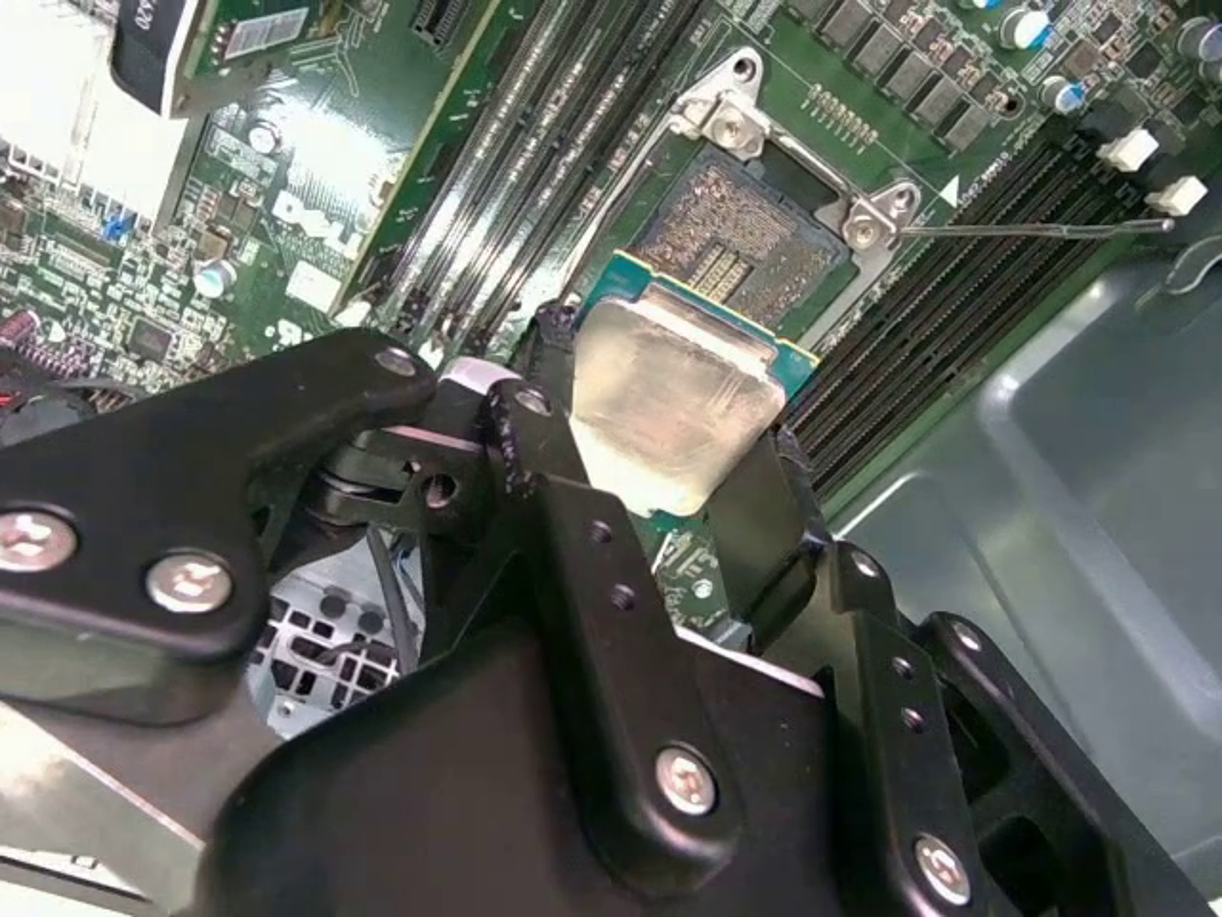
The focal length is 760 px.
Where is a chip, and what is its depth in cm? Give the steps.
Position in the image: (669, 409)
Edges: (574, 349), (749, 447)
Size in pixels = √((749 − 574)² + (447 − 349)²) = 201 px
Physical size ≈ 4.0 cm
Distance = focal length × physical size ÷ size in pixels = 760 × 4.0 ÷ 201 = 15.1 cm
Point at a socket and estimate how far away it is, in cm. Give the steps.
Position in the image: (755, 218)
Edges: (667, 196), (816, 295)
Size in pixels = √((816 − 667)² + (295 − 196)²) = 179 px
Physical size ≈ 5.2 cm
Distance = focal length × physical size ÷ size in pixels = 760 × 5.2 ÷ 179 = 22.1 cm
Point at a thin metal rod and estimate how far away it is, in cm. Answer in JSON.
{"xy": [1032, 230], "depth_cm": 20.2}
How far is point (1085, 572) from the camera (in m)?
0.180
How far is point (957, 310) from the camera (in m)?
0.221
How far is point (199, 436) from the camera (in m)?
0.074
